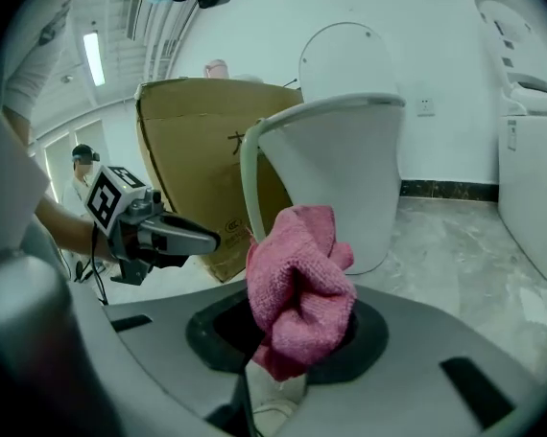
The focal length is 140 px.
Which one is closer up, pixel <405, 231> or pixel <285, 82>? Answer in JSON.

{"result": "pixel <405, 231>"}

Which one is closer up, pixel <215, 245> or pixel <380, 280>? Answer in JSON.

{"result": "pixel <215, 245>"}

Which one is closer up, pixel <282, 109> or pixel <360, 255>? Answer in JSON.

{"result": "pixel <360, 255>"}

Tell me the distance from the camera to pixel <348, 160>. (in cm) Answer in JSON.

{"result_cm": 22}

Next, the distance between pixel <285, 82> and pixel <282, 109>. (in cm) Answer in JSON.

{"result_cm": 43}

Pixel <380, 280> is how far from pixel <405, 231>, in cm? Answer in JSON.

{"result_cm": 25}

